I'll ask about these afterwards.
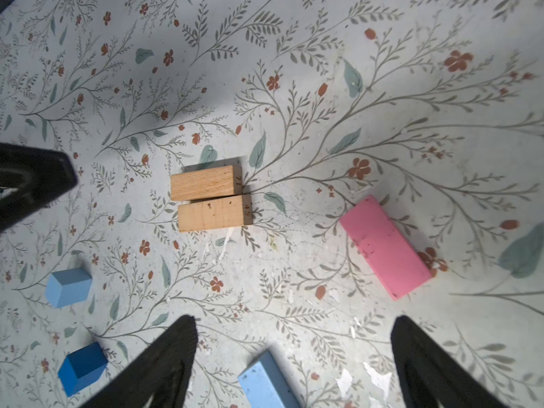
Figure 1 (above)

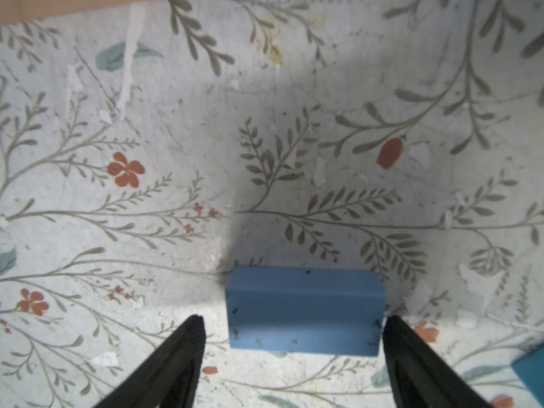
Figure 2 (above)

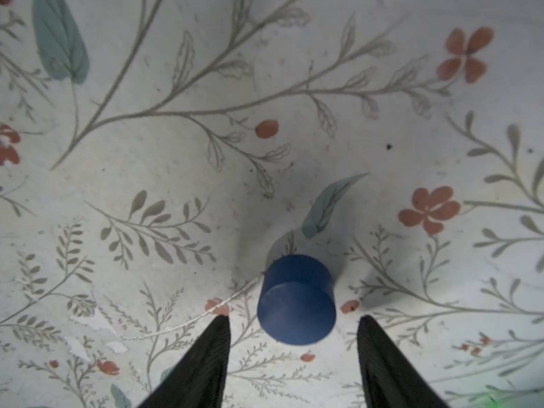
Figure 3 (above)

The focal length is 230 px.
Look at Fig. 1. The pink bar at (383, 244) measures 28 mm across.
